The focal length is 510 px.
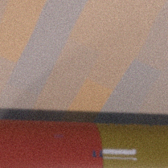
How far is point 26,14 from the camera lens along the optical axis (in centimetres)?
13.1

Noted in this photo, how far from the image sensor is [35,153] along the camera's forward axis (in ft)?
0.420

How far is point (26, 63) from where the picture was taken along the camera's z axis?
13.7 centimetres

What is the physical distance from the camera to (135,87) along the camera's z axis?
5.75 inches

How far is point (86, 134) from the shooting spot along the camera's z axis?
0.440ft

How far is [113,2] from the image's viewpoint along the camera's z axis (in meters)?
0.134

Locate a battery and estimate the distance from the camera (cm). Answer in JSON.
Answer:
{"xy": [125, 162], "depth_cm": 13.3}
